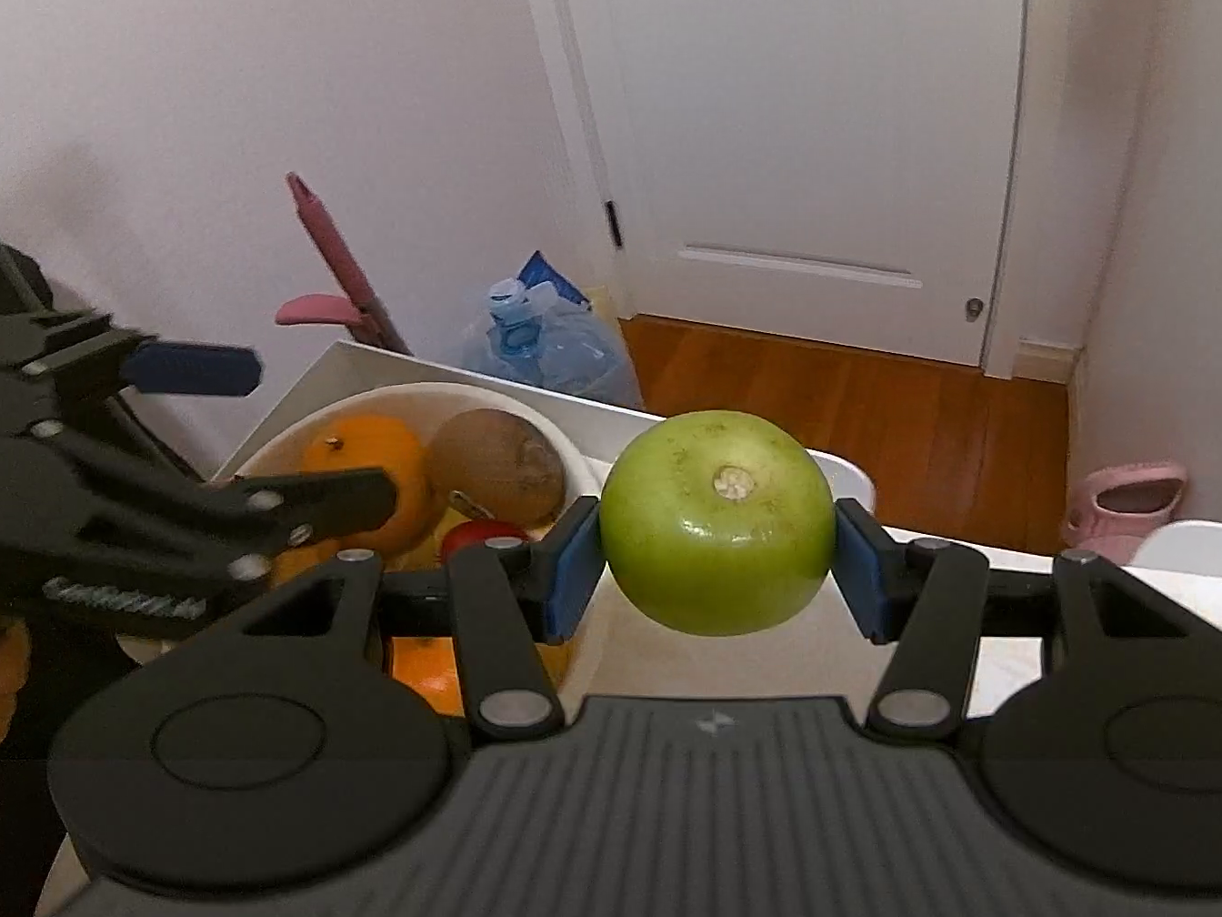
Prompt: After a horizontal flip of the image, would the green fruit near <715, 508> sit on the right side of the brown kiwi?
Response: no

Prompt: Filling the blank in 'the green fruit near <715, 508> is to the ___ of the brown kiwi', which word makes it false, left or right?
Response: left

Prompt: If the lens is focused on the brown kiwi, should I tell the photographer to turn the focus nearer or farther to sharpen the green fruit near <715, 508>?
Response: nearer

